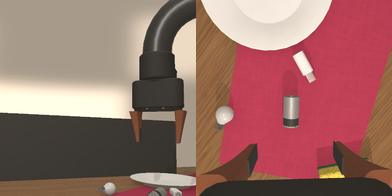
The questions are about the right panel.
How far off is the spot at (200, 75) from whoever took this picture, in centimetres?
about 26.6 centimetres
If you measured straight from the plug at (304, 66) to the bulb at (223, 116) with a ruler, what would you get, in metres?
about 0.149 metres
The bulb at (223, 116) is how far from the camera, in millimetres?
about 248 millimetres
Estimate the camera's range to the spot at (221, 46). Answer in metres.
about 0.259 metres
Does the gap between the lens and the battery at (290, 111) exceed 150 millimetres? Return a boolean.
true
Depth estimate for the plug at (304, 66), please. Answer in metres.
about 0.249 metres
